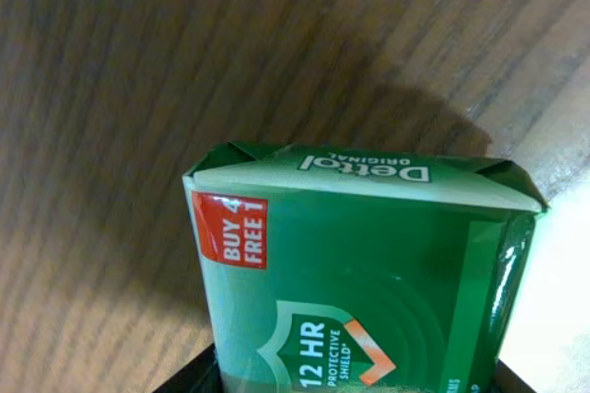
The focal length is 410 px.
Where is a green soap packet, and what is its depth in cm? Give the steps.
Position in the image: (364, 244)
Endpoints: (207, 298), (514, 298)
Size in pixels = 514 − 207 = 307 px
Physical size ≈ 4.7 cm
Distance = focal length × physical size ÷ size in pixels = 410 × 4.7 ÷ 307 = 6.3 cm
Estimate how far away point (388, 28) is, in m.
0.073
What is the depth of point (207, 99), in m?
0.081
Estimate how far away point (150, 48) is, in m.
0.078
